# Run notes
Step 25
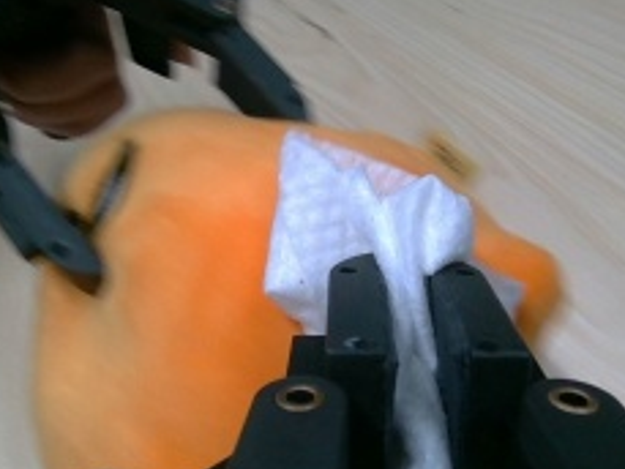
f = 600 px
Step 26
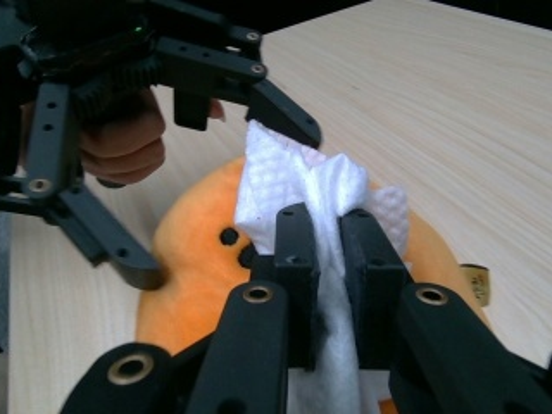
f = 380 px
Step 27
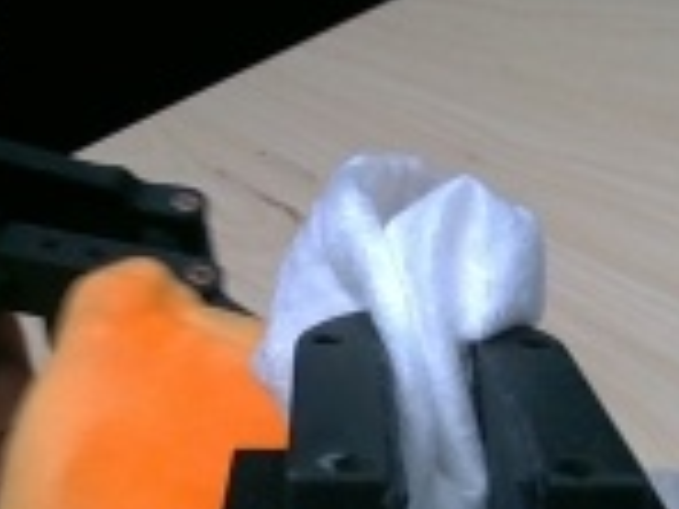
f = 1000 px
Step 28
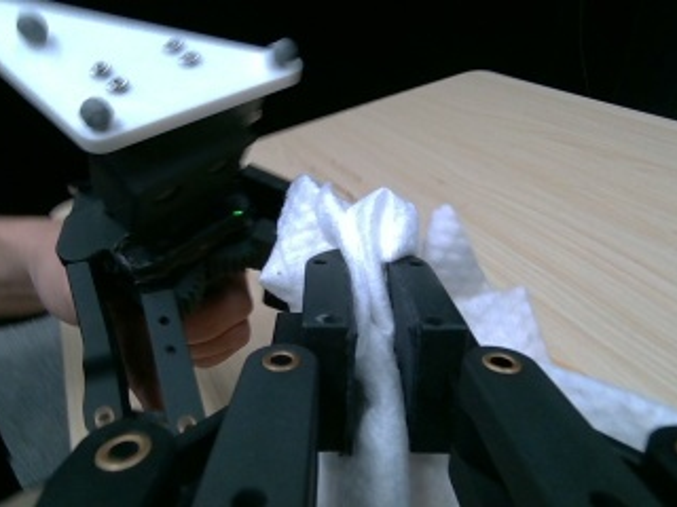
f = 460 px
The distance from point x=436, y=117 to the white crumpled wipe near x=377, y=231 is 48.0cm.
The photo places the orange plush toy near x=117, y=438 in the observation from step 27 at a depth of 12.1cm.
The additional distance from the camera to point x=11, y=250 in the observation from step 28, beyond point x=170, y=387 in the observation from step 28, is 9.6cm.
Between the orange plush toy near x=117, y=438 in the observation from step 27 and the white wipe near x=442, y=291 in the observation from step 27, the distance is 4.4cm.
